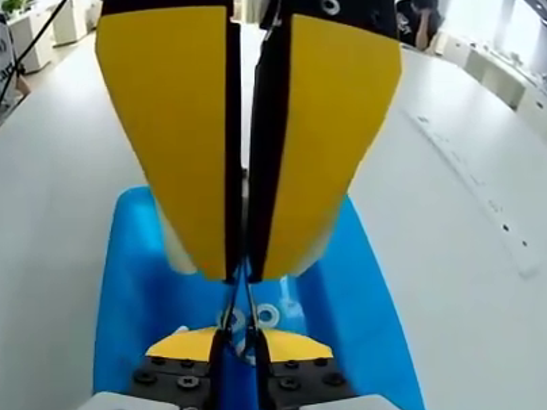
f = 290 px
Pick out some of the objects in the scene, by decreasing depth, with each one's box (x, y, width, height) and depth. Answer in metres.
- white cabinet: [435, 32, 36, 37], 2.087 m
- white cabinet: [9, 9, 45, 64], 1.966 m

